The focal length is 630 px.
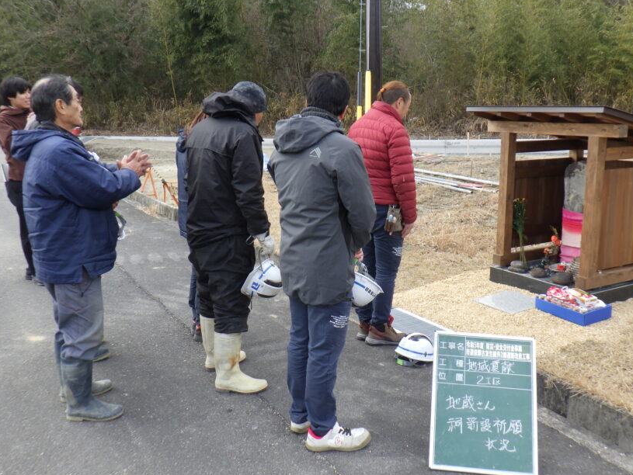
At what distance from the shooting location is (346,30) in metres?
15.7

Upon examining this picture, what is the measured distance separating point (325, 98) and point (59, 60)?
18721mm

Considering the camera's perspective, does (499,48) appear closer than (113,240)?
No

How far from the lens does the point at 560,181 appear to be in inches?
211

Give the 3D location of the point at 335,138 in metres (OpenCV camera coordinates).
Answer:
(0.08, -0.40, 2.58)

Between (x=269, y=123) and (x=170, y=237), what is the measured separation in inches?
427

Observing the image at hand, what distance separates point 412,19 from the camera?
15.9 metres

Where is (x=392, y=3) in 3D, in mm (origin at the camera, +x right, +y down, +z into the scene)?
(1973, -6058, 16413)

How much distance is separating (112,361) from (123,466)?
1.24 meters

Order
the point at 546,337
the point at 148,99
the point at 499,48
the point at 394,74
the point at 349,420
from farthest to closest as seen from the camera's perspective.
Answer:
the point at 148,99
the point at 394,74
the point at 499,48
the point at 546,337
the point at 349,420

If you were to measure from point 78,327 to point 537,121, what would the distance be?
348 centimetres

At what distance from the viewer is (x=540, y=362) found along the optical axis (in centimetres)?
339

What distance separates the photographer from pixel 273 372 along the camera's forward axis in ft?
12.1

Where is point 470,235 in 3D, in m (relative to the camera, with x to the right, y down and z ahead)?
(1.57, -0.02, 6.42)

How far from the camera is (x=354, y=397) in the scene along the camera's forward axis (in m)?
3.35

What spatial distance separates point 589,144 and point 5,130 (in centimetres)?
431

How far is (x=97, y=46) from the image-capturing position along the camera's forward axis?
19.0 m

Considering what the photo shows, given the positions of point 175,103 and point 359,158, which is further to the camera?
point 175,103

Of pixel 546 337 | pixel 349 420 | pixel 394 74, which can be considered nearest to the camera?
pixel 349 420

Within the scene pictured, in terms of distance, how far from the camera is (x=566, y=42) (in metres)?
13.5

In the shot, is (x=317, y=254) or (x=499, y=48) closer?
(x=317, y=254)

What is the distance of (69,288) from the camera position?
3.00 metres

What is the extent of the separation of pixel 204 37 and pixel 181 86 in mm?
2363
